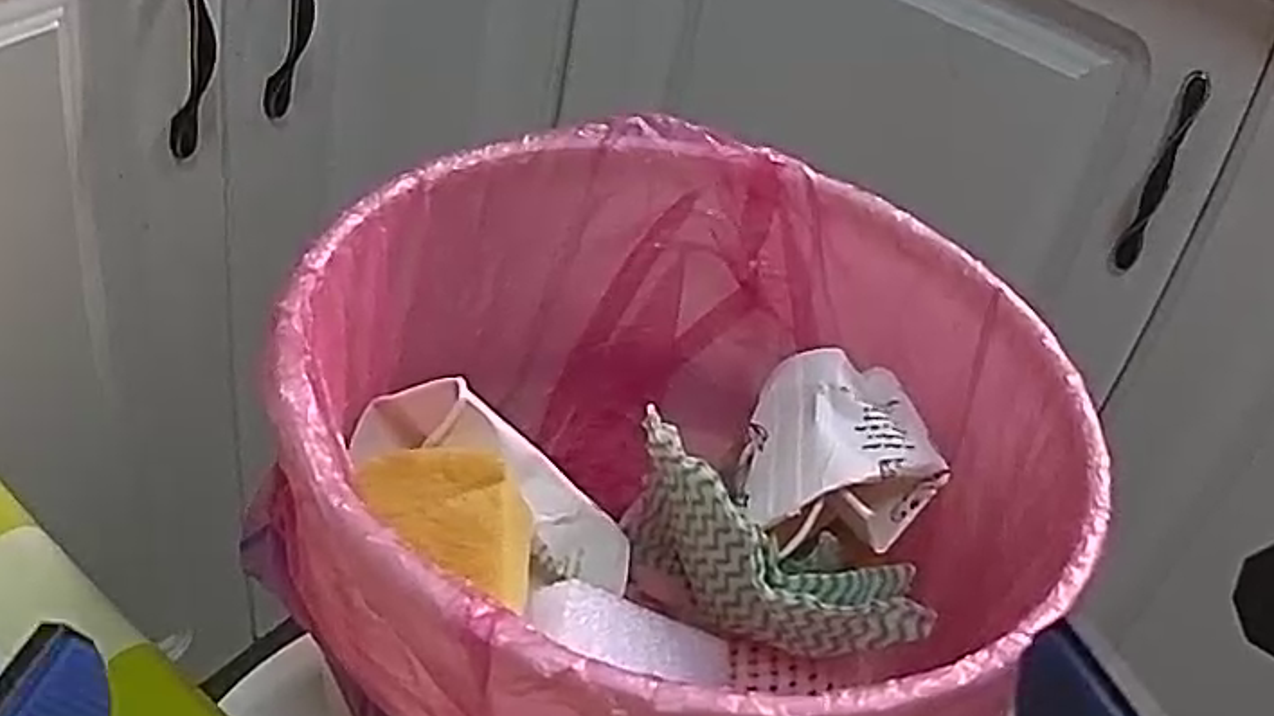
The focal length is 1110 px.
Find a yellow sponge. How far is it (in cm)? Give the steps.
Pixel: (454, 502)
Endpoints: (391, 454), (530, 558)
Apparent size = √((530 − 391)² + (558 − 454)²) = 174 px
Actual size ≈ 5.3 cm
Distance = focal length × actual size ÷ apparent size = 1110 × 5.3 ÷ 174 = 33.8 cm
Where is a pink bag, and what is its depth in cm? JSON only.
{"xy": [592, 274], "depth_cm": 41.1}
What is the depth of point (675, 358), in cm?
43.9
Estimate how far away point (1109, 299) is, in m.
0.623
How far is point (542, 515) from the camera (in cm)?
35.8
